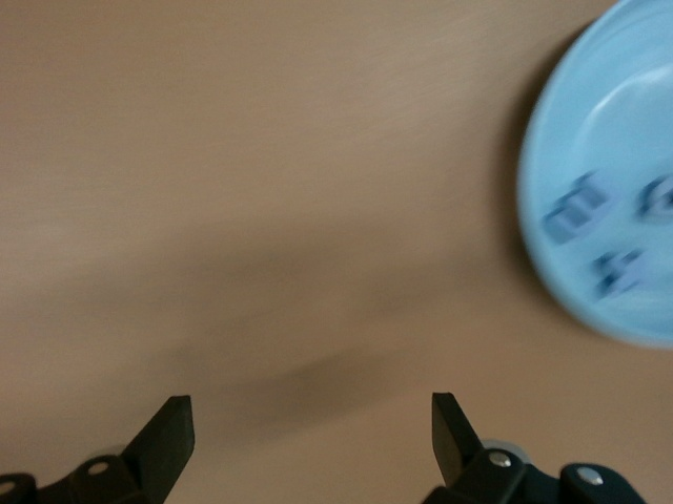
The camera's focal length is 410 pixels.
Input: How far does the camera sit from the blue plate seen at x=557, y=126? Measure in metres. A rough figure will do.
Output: around 0.23m
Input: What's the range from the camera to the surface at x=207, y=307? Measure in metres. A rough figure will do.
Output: around 0.24m
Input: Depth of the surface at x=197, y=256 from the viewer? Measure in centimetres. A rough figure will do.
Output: around 24cm
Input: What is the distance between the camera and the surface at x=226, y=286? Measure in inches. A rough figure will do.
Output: around 10in
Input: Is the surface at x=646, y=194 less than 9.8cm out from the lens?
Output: no
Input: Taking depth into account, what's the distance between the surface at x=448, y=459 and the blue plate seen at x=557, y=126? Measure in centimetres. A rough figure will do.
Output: around 19cm
